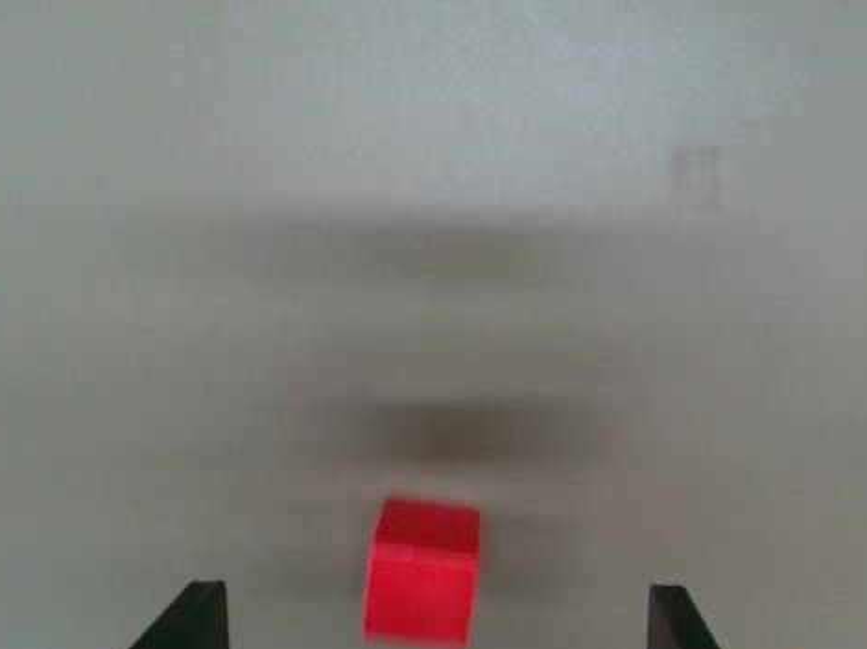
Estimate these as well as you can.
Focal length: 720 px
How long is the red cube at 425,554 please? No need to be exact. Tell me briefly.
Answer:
Roughly 6cm at its longest.
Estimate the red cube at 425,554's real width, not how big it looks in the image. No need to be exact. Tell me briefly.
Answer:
Close to 5cm.
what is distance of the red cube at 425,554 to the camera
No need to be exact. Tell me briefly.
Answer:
Close to 31cm.
